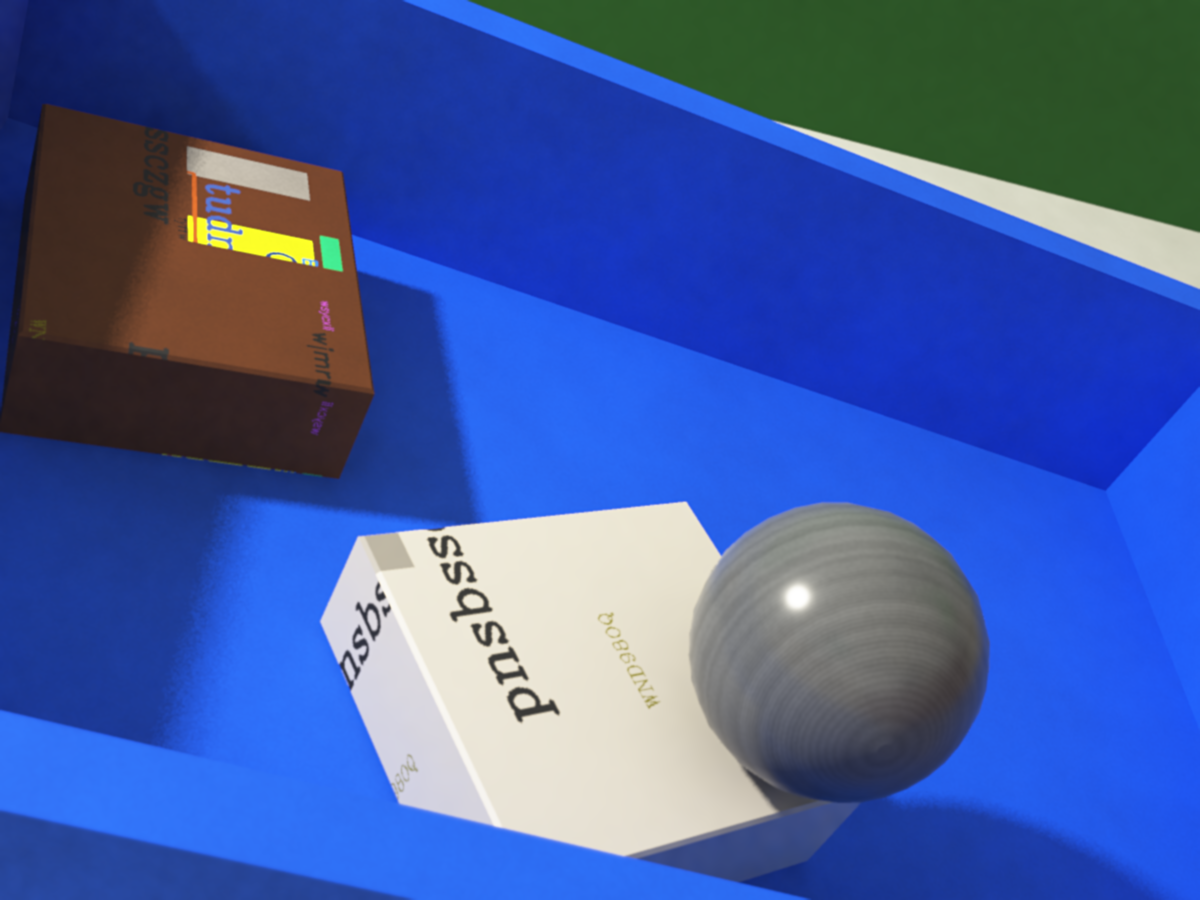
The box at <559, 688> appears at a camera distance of 11.1 in.
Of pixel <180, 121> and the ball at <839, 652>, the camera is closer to the ball at <839, 652>.
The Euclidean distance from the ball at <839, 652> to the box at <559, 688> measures 2.3 in.
